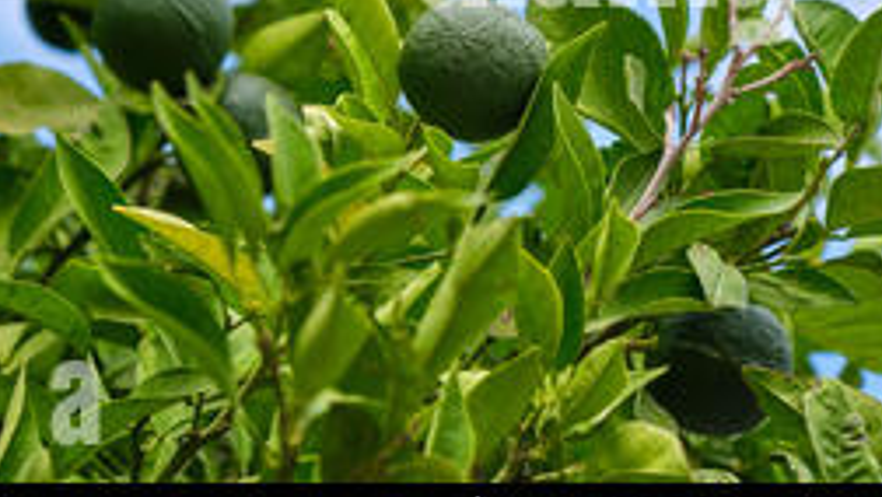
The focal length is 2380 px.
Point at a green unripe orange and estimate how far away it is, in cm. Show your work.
Location: (470, 68)
Edge pixels: (400, 75), (544, 61)
Apparent size = sqrt((544 - 400)^2 + (75 - 61)^2) = 145 px
Actual size: about 5.2 cm
Distance = focal length * actual size / apparent size = 2380 * 5.2 / 145 = 85.4 cm
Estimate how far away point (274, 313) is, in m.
0.748
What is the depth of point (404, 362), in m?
0.726
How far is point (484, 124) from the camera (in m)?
0.868
